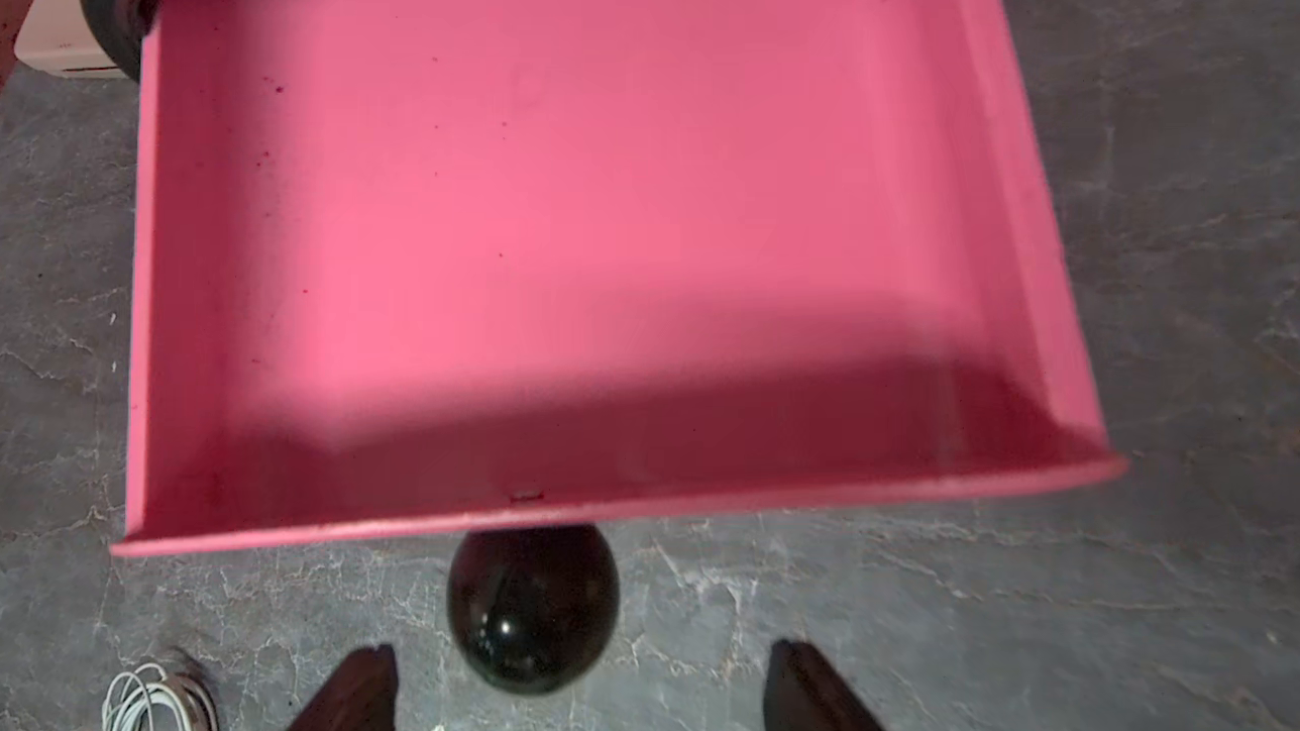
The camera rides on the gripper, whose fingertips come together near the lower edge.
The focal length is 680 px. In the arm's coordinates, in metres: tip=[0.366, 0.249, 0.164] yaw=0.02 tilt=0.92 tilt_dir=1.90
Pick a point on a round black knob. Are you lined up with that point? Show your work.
Round black knob: at (533, 584)
Going straight down, the gripper lands at: (744, 642)
Gap right in the image ≈ -0.011 m
Gap up in the image ≈ 0.012 m
Image right, in the arm's axes = (cos(yaw), sin(yaw)) = (cos(0.02), sin(0.02)) = (1.000, 0.020)
Image up, in the arm's axes = (-sin(yaw), cos(yaw)) = (-0.020, 1.000)
Move = gap right × image right + gap up × image up = -0.011 × (1.000, 0.020) + 0.012 × (-0.020, 1.000) = (-0.011, 0.012) m
New position = tip + move = (0.366, 0.249) + (-0.011, 0.012) = (0.355, 0.261) m
Length of the move = √((-0.011)² + 0.012²) = 0.016 m
Lined up (within 0.02 m)? 0.016 < 0.02, so yes
